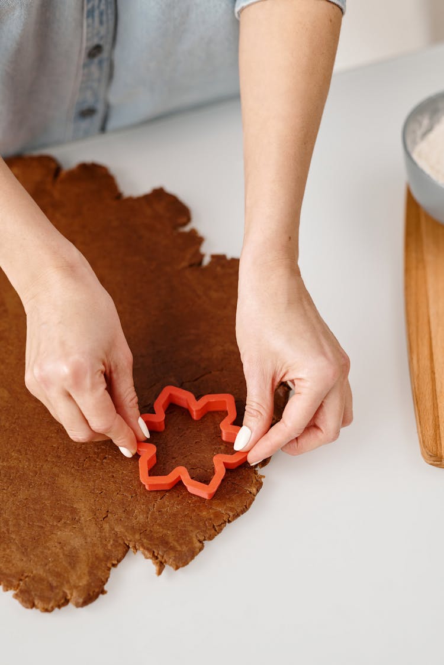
the red cookie cutter at pixel <196, 415> aperture needed	8cm.
